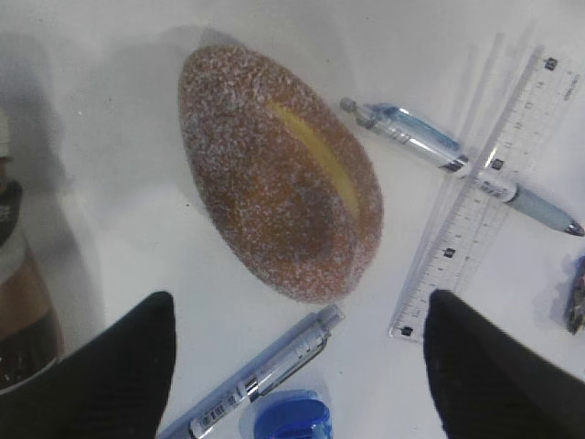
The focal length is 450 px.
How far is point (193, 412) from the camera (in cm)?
22.7
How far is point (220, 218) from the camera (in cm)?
15.2
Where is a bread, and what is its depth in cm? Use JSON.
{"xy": [274, 175], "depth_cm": 14.4}
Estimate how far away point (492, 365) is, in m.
0.084
